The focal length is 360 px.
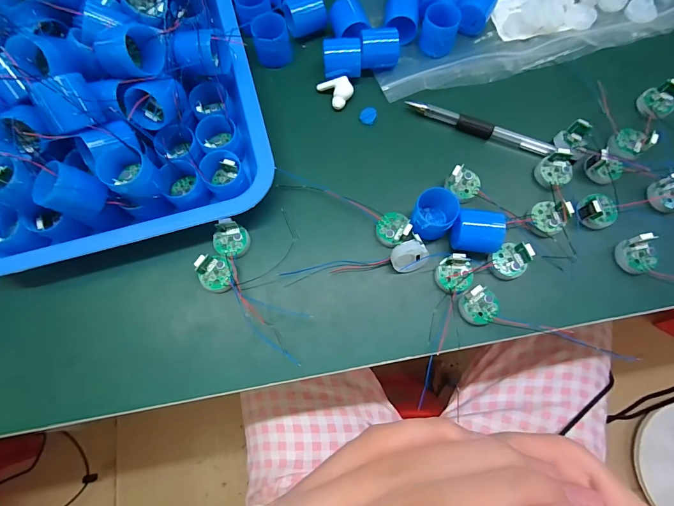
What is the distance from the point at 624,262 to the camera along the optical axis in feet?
0.856

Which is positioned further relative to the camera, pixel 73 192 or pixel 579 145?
pixel 579 145

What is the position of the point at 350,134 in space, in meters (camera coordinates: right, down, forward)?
(0.011, -0.098, 0.301)

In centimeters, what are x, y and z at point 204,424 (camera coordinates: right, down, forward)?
(-37.4, 48.3, 102.4)

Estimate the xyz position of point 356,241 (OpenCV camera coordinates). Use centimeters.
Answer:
(1.5, -0.9, 27.7)

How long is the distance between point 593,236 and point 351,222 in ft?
0.595

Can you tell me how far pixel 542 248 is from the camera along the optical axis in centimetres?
26.9

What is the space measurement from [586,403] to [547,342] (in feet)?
0.266

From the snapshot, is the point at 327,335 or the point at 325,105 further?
the point at 325,105

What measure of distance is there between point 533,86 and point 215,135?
0.268m

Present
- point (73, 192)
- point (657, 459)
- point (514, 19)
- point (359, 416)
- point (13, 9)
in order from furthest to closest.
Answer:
point (657, 459), point (359, 416), point (514, 19), point (13, 9), point (73, 192)

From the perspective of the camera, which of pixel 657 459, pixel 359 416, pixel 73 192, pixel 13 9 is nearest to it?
pixel 73 192

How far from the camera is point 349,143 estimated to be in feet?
0.984

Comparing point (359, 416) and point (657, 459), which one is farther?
point (657, 459)

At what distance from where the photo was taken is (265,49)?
307mm

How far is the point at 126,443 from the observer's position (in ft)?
3.005

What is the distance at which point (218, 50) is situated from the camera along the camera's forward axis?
0.281 meters

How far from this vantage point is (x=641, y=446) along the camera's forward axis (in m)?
0.877

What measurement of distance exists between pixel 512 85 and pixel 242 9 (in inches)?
9.43

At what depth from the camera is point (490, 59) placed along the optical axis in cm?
31.9

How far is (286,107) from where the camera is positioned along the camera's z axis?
12.13 inches

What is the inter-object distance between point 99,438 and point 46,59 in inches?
37.65

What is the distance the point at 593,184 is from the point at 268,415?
1.315 feet
